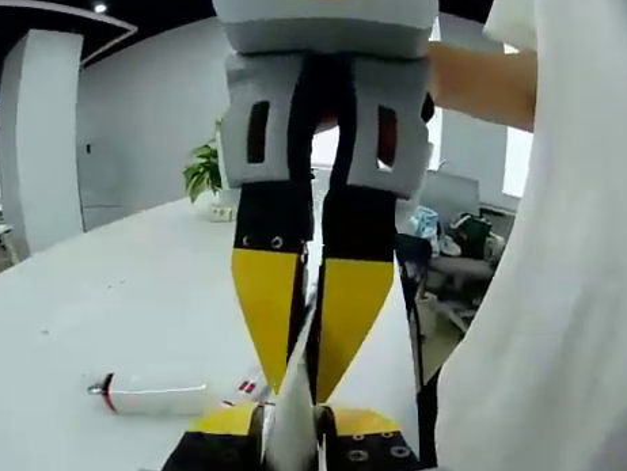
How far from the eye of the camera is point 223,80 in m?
2.340

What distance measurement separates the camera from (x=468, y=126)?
7.078 feet

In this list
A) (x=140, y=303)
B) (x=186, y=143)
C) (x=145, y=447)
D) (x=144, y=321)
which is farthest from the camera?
(x=186, y=143)

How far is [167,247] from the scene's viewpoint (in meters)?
0.762

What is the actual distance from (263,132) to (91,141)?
3.866 meters

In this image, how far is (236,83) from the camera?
97 millimetres

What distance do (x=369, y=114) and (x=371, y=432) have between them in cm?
10.6

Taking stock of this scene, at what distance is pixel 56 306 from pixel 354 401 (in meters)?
0.597

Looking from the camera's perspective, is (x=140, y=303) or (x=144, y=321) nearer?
(x=144, y=321)

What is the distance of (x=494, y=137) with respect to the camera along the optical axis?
2.127 meters

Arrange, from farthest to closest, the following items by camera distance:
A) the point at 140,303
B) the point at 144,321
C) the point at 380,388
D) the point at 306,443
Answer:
the point at 140,303
the point at 144,321
the point at 380,388
the point at 306,443

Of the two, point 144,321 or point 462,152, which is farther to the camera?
point 462,152

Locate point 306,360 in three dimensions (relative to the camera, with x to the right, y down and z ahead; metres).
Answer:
(-0.002, 0.038, 0.082)

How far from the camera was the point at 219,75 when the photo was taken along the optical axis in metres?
2.326

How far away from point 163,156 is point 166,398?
2908mm

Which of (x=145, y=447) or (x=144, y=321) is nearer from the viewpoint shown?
(x=145, y=447)

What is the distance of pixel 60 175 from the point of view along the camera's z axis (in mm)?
1876

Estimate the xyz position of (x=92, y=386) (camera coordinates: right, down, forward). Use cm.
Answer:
(-26.0, 17.0, 22.8)

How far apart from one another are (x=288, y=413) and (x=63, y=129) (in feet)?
10.135

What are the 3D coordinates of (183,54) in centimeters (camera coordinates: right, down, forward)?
(-124.3, -190.3, 229.3)

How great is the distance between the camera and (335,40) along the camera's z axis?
8.9 centimetres

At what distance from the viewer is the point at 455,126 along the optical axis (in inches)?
85.99

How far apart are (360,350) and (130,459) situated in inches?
12.94
